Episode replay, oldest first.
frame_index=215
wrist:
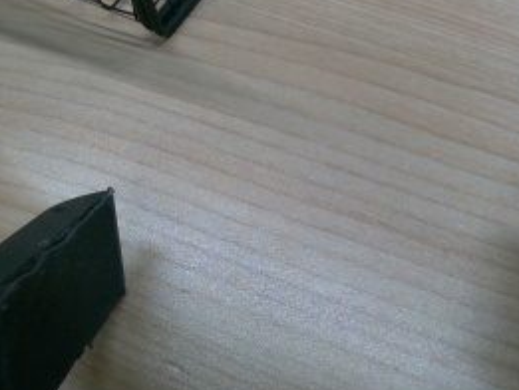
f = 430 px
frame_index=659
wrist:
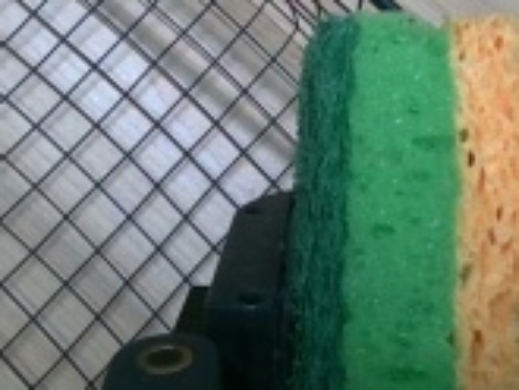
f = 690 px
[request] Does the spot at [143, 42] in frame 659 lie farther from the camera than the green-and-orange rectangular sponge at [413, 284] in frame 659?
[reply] Yes.
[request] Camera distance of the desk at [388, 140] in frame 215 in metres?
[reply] 0.110 metres.
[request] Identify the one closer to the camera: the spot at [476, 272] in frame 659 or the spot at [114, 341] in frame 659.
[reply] The spot at [476, 272] in frame 659.
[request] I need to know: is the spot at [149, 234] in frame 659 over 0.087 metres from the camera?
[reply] Yes.
